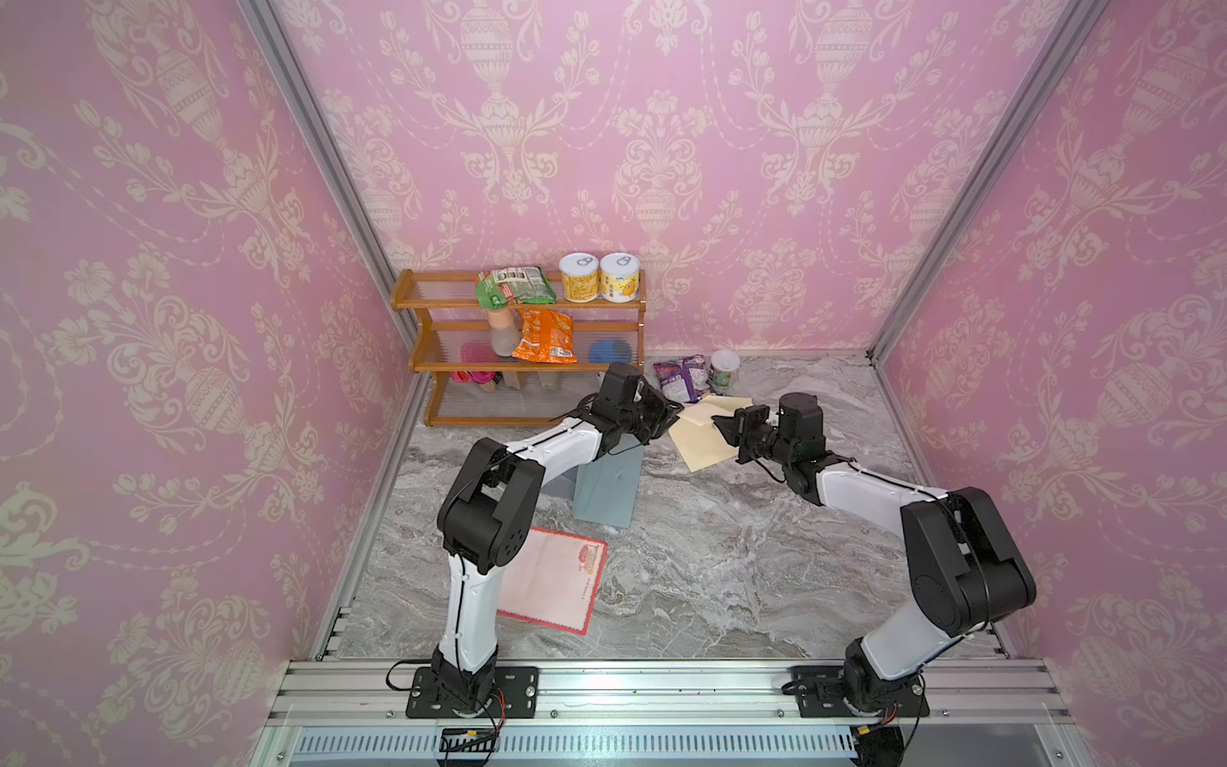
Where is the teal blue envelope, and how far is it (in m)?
(606, 491), 0.977 m
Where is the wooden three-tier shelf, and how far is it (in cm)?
(468, 321), 117.9 cm
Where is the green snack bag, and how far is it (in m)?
(496, 290), 0.883 m
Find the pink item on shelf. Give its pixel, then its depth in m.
(471, 353), 1.053 m
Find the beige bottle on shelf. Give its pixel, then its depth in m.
(505, 335), 0.986 m
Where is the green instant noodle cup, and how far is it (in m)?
(724, 363), 1.121 m
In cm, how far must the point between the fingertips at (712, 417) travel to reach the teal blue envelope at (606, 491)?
26.7
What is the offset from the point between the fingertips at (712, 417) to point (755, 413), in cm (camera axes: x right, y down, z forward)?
5.9, -1.1, -8.8
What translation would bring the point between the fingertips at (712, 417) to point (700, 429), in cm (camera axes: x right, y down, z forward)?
-0.2, 3.3, 14.5
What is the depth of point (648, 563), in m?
0.89
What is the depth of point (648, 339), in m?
1.23
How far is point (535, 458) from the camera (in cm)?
57.9
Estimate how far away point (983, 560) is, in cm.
49.1
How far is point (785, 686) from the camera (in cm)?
73.1
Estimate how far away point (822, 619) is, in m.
0.83
